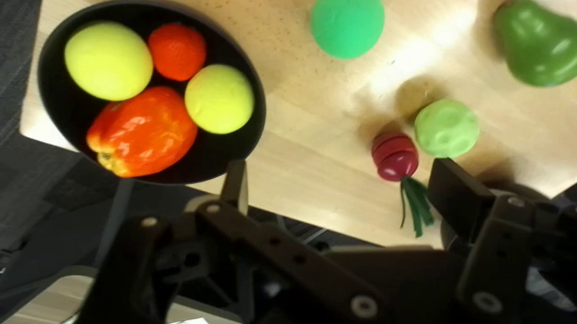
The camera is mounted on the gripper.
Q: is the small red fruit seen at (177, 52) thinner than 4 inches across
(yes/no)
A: Yes.
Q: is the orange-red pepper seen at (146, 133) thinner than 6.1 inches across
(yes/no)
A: Yes.
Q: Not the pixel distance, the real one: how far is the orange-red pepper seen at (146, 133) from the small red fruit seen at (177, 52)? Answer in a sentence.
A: A straight line from the orange-red pepper seen at (146, 133) to the small red fruit seen at (177, 52) would be 2.8 inches long.
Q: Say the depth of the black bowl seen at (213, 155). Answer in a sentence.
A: The black bowl seen at (213, 155) sits 13.4 inches from the camera.
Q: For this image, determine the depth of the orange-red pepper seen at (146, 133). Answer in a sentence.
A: The distance from the camera to the orange-red pepper seen at (146, 133) is 10.9 inches.
